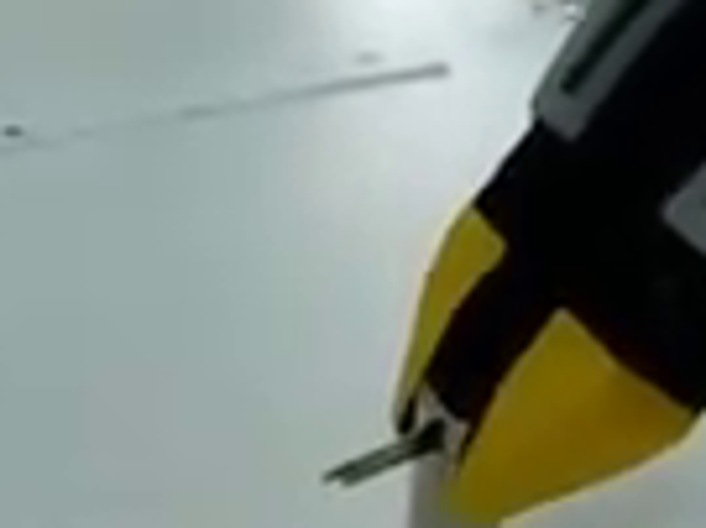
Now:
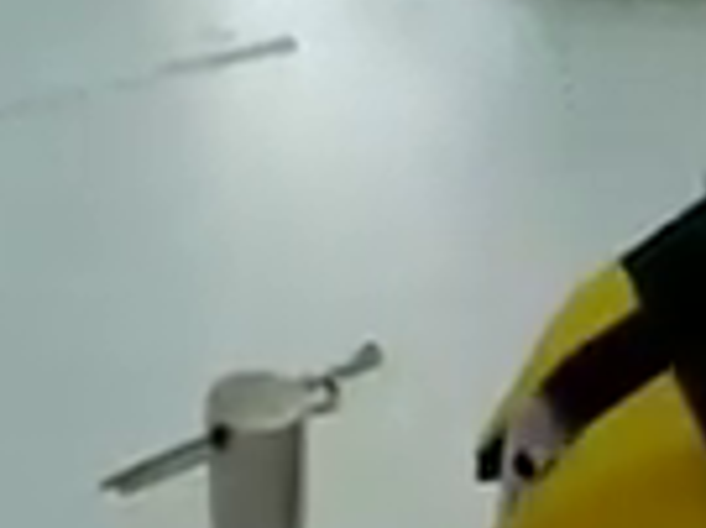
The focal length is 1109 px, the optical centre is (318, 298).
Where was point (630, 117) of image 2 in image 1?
out of view
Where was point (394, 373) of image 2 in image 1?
hidden
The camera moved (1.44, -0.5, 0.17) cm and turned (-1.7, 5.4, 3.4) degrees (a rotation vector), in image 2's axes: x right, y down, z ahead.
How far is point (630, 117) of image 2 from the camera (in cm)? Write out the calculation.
Same point in image 1: out of view, so can't triangulate
Depth: about 53.7 cm
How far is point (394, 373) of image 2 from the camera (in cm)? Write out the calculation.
Same point in image 1: hidden, so can't triangulate
Depth: about 32.9 cm
